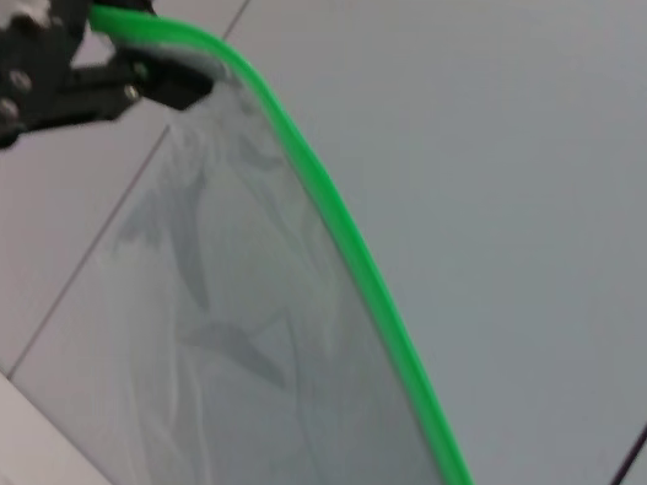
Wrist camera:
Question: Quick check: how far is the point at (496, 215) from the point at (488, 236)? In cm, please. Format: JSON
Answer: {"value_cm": 1.4}

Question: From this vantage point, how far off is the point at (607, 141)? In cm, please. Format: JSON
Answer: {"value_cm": 43.1}

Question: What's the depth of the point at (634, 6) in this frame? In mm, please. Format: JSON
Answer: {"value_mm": 448}

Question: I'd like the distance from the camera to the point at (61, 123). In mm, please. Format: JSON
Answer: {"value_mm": 214}

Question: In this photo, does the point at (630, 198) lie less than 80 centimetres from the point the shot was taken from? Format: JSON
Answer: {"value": true}

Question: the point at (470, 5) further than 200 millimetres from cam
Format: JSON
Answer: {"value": true}

